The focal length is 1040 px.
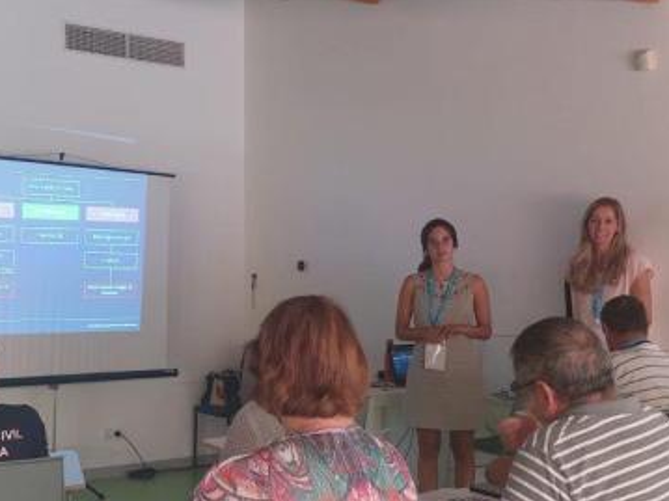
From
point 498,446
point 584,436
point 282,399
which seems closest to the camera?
point 282,399

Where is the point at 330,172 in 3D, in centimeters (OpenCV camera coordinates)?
(-3, -51, 694)

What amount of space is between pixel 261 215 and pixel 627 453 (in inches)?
202

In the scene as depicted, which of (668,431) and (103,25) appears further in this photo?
(103,25)

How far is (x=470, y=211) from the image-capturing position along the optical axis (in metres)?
6.23

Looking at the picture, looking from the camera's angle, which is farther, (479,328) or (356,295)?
(356,295)

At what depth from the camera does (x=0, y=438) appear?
9.84ft

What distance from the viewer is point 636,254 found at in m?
5.37

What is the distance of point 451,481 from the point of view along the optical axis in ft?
19.6

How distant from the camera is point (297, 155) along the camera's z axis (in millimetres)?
7111

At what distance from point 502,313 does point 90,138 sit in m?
2.74

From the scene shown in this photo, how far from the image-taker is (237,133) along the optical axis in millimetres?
7367

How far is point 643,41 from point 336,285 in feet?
8.17

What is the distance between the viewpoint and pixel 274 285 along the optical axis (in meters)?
7.28

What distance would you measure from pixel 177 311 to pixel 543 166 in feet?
8.61

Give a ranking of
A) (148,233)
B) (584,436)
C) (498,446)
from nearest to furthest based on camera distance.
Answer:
(584,436), (498,446), (148,233)

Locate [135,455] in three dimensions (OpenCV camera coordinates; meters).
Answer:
(-1.32, 1.36, 6.80)

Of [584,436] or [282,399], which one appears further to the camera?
[584,436]

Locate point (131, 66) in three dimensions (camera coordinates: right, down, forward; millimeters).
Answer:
(-1323, -1202, 6723)

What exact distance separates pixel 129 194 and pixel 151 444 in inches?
67.4

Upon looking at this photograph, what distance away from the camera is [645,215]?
17.9 feet

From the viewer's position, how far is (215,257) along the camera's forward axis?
23.8 feet

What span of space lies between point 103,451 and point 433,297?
2.47 m
